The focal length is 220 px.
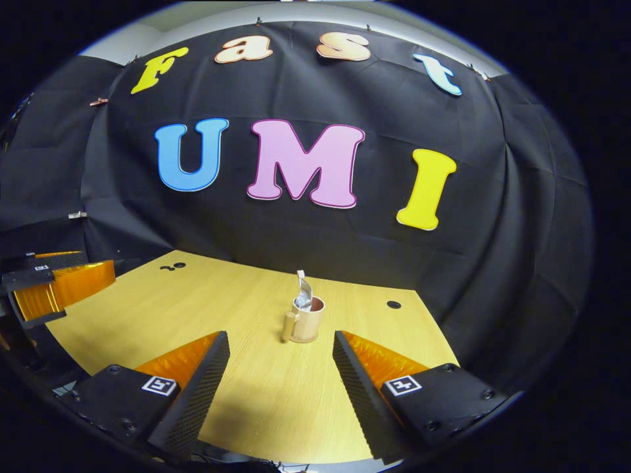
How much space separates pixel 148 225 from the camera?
0.714m

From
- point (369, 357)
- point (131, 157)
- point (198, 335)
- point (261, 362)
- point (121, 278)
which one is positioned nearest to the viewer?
point (369, 357)

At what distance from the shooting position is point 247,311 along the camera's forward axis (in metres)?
0.536

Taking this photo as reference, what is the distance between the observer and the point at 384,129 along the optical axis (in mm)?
574

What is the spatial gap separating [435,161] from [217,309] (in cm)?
86.5

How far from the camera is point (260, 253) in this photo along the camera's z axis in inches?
30.62

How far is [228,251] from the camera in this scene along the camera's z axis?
0.799 m

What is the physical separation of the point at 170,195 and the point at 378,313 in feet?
2.952

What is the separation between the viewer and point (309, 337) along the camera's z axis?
1.486ft

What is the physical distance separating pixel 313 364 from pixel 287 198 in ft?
1.806

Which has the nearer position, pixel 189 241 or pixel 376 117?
pixel 376 117

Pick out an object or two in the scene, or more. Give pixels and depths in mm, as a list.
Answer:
- wooden desktop [247,394]: 264 mm
- beige cup [306,323]: 426 mm
- toothpaste tube [303,294]: 417 mm

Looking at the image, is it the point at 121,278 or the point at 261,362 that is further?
the point at 121,278

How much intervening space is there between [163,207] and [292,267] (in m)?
0.600

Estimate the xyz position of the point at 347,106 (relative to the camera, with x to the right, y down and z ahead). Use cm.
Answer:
(12.6, -46.5, 55.1)

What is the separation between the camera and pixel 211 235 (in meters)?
0.758

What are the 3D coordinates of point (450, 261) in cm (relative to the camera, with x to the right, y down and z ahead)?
(55.0, 10.3, 71.6)

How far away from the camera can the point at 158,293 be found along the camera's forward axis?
49.8cm
